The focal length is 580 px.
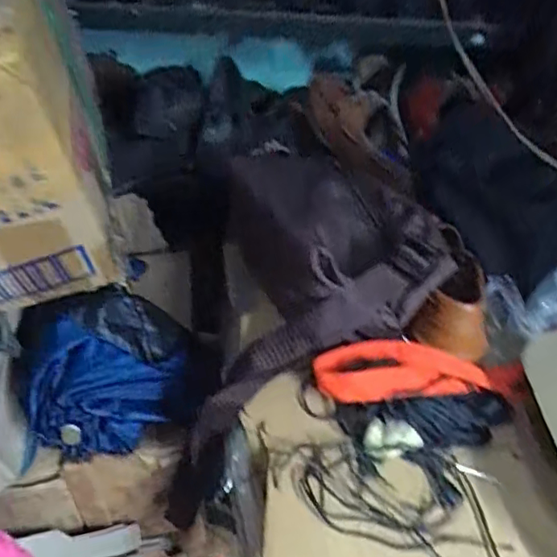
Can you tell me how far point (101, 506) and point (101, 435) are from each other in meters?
0.092

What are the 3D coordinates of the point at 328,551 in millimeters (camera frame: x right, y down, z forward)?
(32, 174, 368)

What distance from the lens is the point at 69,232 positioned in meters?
0.418

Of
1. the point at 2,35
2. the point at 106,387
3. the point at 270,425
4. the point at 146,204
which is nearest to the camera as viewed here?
the point at 2,35

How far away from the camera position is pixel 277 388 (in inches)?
17.55

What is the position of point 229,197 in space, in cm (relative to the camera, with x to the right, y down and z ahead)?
(-6.4, -10.7, 76.3)

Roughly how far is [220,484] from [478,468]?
19.1 centimetres

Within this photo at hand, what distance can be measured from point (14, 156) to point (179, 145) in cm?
43.7

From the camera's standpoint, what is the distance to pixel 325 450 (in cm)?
42.5

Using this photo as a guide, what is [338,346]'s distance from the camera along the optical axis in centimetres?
47.6

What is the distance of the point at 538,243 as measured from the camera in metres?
0.514

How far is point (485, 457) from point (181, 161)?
527 millimetres

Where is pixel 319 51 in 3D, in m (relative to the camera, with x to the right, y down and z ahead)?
(0.073, -0.397, 1.013)

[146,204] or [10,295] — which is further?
[146,204]

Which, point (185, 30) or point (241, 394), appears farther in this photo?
point (185, 30)

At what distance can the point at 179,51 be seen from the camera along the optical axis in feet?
2.839

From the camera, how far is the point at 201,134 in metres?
0.811

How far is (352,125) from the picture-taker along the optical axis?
74.7 centimetres

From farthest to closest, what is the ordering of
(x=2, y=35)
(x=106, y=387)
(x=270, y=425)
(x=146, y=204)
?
(x=146, y=204) > (x=106, y=387) > (x=270, y=425) > (x=2, y=35)

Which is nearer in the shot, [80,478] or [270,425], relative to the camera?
[270,425]

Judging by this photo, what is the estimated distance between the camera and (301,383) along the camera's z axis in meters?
0.480

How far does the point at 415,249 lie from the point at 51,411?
32.9cm

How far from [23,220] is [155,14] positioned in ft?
1.367
